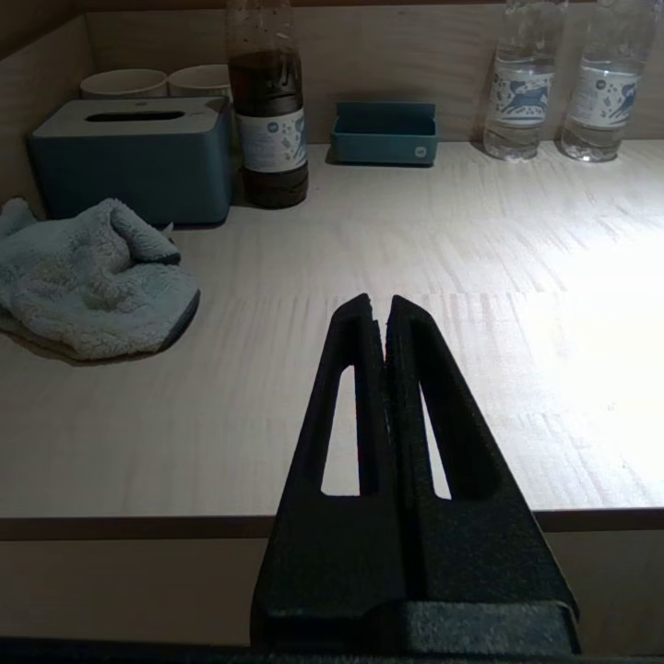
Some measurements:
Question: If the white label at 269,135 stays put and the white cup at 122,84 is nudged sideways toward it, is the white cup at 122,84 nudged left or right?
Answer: Right.

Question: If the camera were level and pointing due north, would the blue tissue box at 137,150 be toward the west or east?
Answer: West.

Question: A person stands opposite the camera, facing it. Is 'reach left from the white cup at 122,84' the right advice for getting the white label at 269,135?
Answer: Yes.

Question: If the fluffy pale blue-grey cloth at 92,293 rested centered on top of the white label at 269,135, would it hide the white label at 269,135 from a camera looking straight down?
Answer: Yes.

